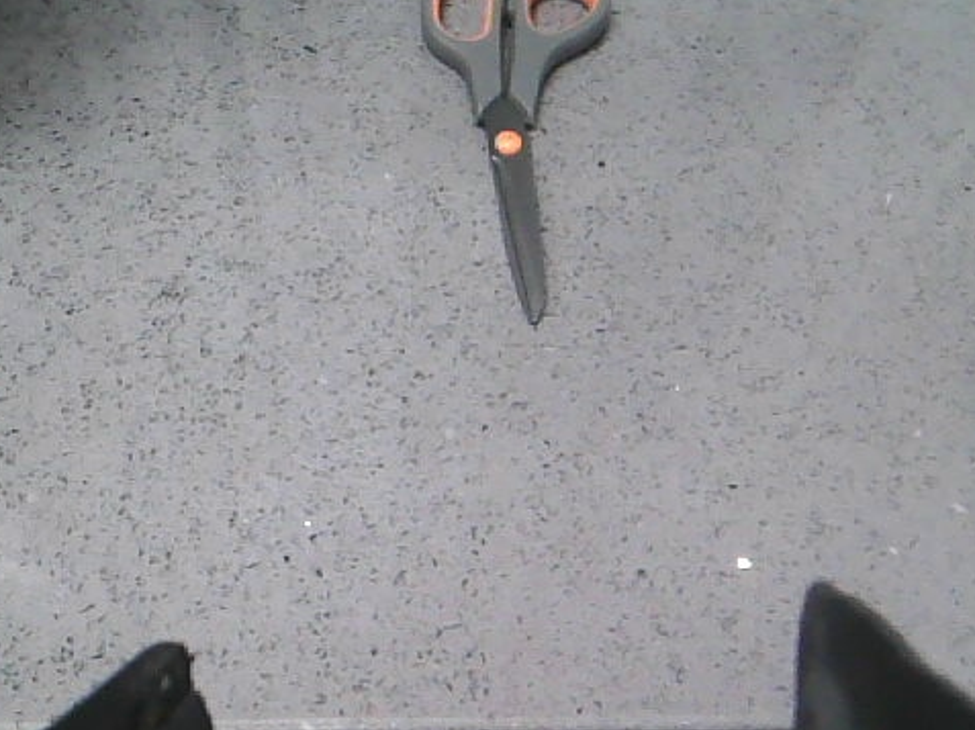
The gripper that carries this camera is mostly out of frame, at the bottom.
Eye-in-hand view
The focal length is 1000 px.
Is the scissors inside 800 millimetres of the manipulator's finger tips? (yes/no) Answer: yes
